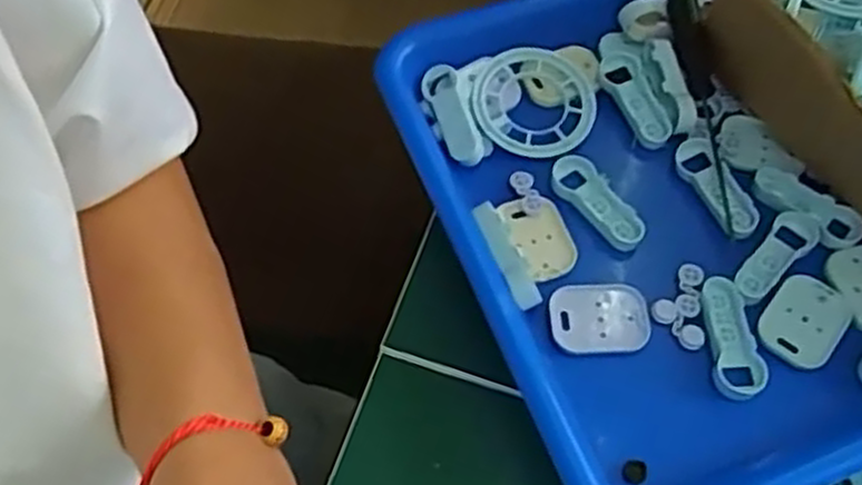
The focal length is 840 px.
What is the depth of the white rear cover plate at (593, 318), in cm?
34.5
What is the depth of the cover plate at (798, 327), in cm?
34.2
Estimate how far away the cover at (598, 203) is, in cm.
37.1
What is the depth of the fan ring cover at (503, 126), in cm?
39.9
